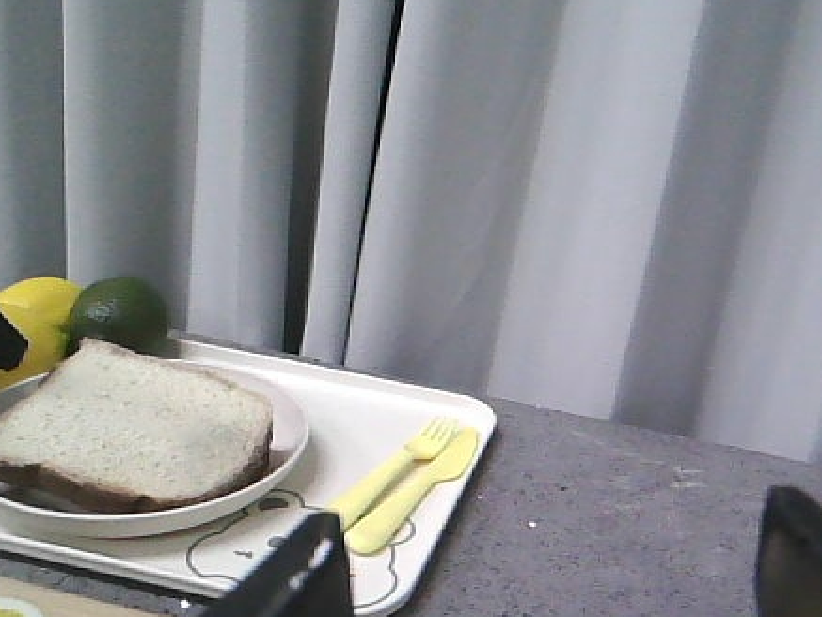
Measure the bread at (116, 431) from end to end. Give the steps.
Physical span ≈ 14.2 cm
Edges: (16, 404), (265, 473)
Span in pixels = √((265 − 16)² + (473 − 404)²) = 258 px
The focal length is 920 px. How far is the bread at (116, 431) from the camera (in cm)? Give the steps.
Distance = focal length × physical span ÷ span in pixels = 920 × 14.2 ÷ 258 = 50.6 cm
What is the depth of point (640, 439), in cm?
70.6
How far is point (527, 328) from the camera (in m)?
0.750
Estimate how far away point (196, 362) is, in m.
0.706
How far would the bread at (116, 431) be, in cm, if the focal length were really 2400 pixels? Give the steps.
Distance = focal length × physical span ÷ span in pixels = 2400 × 14.2 ÷ 258 = 132.1 cm
